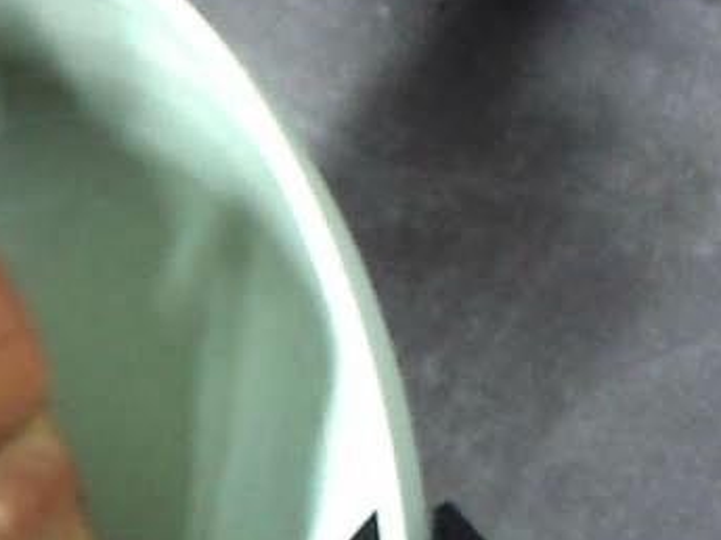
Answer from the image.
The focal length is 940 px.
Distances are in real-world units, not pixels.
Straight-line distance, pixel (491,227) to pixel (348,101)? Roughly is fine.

~0.07 m.

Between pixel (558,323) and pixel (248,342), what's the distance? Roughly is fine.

~0.10 m.

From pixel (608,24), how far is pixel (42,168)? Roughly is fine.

~0.16 m.

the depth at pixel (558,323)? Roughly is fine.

~0.24 m.

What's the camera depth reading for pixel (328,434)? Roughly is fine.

~0.15 m.

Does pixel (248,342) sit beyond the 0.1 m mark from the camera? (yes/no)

Yes.

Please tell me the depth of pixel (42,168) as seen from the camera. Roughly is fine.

~0.20 m.

